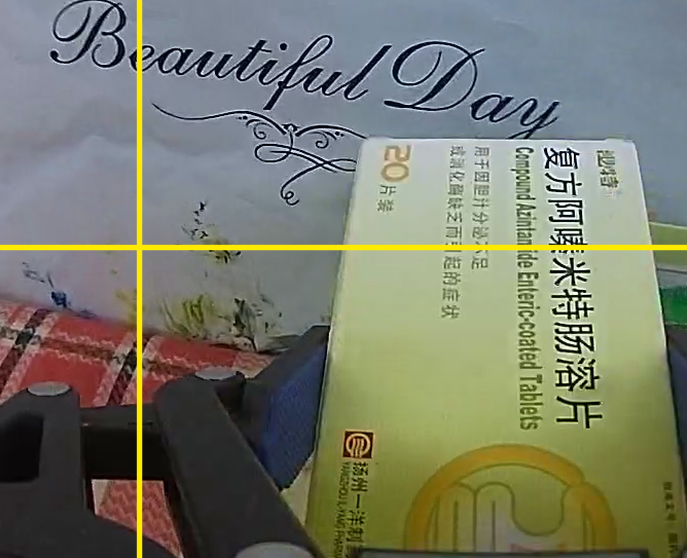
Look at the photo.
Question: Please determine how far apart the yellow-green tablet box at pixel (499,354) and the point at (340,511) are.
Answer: 4.2 cm

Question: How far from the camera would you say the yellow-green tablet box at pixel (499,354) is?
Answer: 14.2 cm

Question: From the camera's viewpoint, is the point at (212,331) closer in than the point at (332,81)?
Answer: no

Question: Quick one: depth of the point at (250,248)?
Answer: 29.8 cm

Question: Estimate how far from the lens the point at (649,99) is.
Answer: 23.1 cm

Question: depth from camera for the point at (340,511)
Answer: 12.8 cm

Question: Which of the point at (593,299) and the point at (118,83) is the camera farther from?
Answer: the point at (118,83)

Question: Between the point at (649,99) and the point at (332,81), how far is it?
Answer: 10.5 cm

